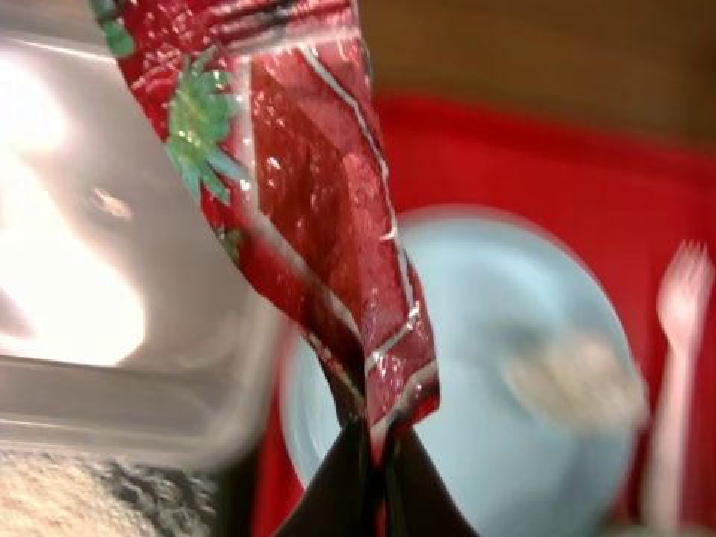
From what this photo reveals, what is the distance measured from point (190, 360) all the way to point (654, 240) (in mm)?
274

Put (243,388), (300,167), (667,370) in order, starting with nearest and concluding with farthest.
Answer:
(300,167) → (243,388) → (667,370)

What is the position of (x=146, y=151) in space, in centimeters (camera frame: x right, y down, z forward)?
(-11.1, -6.1, 25.9)

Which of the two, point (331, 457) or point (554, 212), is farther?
point (554, 212)

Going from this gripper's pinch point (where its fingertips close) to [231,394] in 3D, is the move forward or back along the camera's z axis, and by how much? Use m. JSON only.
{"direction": "forward", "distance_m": 0.151}

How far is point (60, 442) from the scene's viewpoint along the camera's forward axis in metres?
0.24

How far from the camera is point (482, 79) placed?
0.29 meters

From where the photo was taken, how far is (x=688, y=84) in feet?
1.01

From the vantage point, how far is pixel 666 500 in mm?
261

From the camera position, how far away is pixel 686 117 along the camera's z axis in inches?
11.95

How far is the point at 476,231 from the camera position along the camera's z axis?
258 mm

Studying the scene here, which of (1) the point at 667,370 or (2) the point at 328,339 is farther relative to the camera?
(1) the point at 667,370

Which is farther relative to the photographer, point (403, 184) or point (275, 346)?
point (403, 184)

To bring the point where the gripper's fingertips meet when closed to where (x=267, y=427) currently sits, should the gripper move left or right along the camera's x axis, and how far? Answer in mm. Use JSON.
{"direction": "left", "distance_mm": 49}

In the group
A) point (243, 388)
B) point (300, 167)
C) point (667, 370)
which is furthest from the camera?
point (667, 370)

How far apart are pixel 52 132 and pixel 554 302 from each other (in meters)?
0.28

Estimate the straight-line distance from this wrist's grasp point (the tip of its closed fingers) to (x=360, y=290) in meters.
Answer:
0.04

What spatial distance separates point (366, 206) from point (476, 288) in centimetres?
20.7

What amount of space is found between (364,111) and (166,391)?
219 mm

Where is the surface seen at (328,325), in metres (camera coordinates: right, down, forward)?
(-0.005, 0.009, 0.078)

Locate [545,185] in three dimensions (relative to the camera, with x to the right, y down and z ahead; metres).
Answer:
(0.112, -0.049, 0.283)

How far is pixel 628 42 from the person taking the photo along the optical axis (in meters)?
0.30

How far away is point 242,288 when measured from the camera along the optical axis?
0.25 metres

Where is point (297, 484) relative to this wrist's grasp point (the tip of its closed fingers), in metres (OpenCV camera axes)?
(-0.034, 0.073, 0.146)

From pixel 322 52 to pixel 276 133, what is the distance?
13 millimetres

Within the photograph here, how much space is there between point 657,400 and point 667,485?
0.05 metres

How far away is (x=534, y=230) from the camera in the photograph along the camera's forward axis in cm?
27.8
